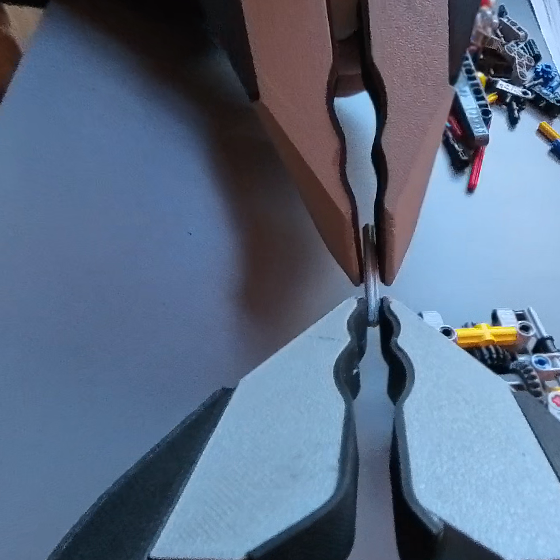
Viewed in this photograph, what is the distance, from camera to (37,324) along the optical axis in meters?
0.193

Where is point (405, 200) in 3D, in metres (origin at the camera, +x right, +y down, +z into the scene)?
(0.042, -0.024, 0.148)

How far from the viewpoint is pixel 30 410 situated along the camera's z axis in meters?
0.174

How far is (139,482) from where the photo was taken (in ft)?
0.254

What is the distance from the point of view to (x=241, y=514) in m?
0.069

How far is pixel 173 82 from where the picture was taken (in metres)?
0.276

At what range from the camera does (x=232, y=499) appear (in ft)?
0.233

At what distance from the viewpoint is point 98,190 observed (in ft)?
0.761

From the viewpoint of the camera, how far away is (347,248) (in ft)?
0.504

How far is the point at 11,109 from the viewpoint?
261 millimetres
